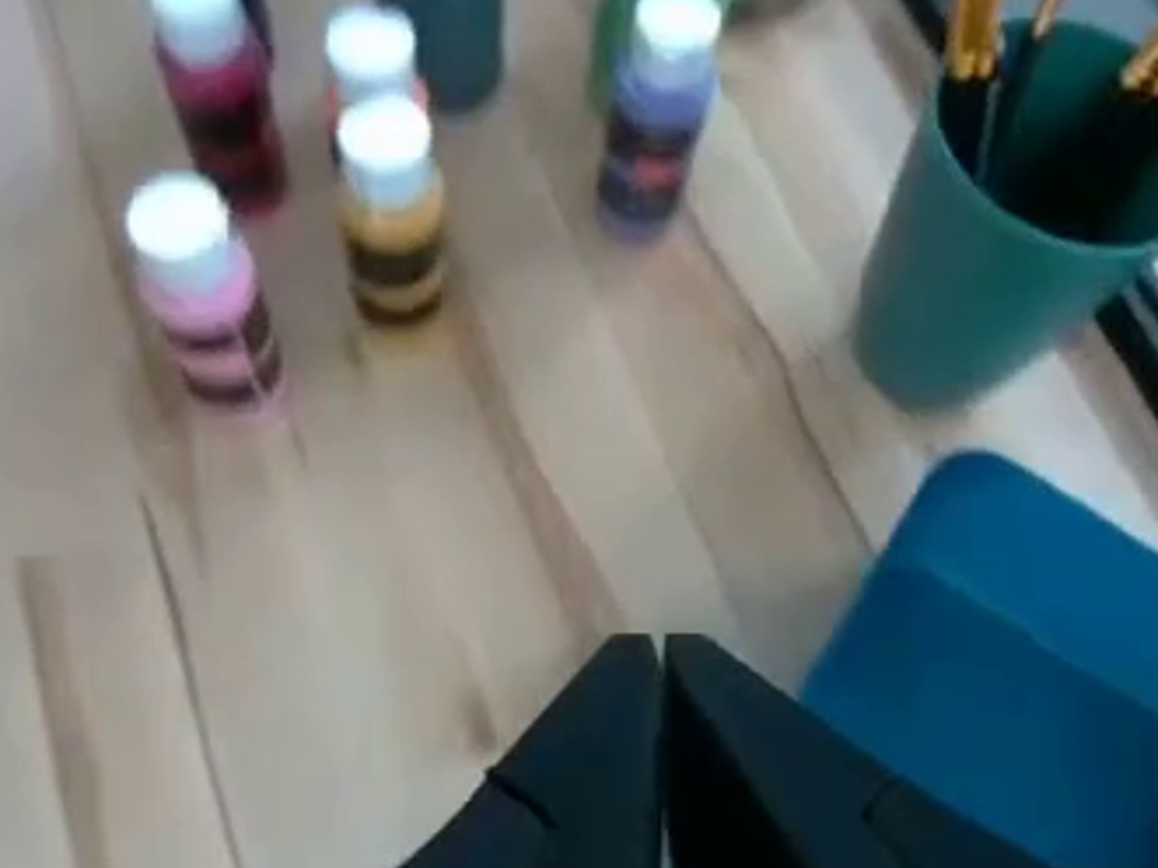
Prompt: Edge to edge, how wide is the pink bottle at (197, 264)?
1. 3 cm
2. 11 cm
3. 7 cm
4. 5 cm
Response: 1.

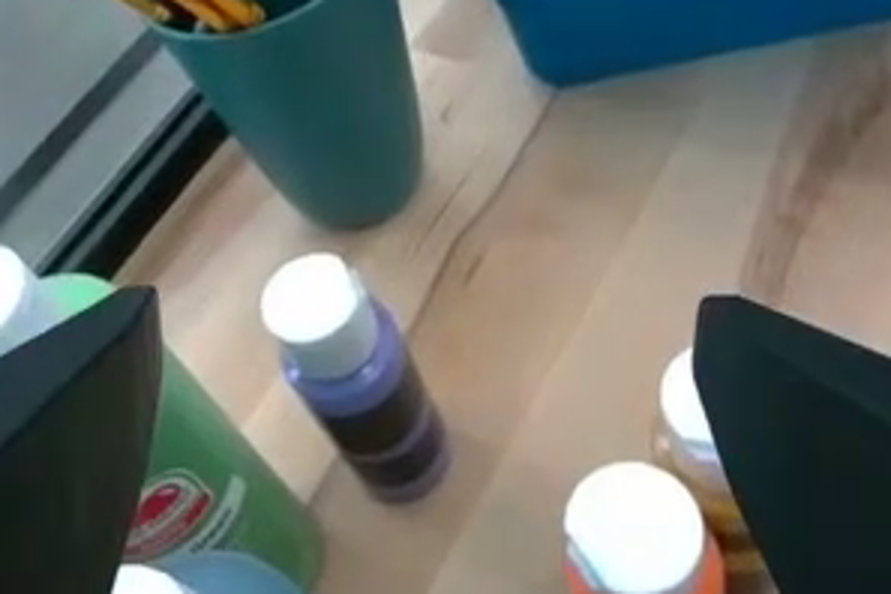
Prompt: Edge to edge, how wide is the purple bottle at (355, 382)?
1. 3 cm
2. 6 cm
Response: 1.

